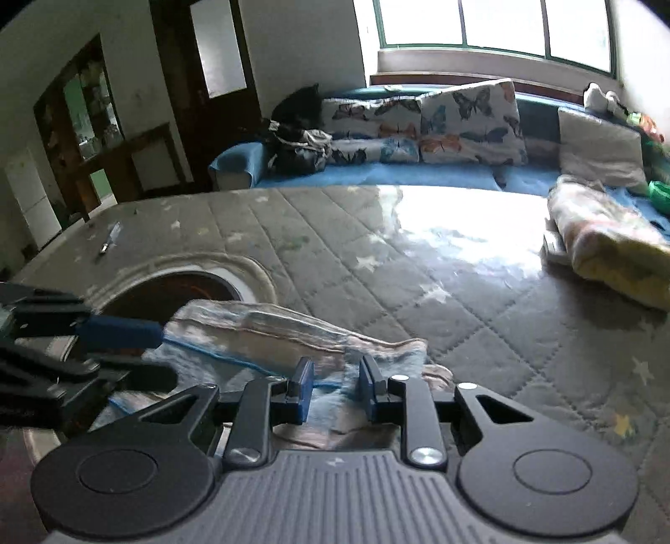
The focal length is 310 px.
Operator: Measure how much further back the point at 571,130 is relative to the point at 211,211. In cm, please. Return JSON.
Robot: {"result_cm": 71.4}
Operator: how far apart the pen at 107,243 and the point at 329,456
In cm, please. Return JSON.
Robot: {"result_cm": 58.1}
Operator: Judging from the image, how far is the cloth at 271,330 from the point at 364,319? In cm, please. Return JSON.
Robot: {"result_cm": 8.5}
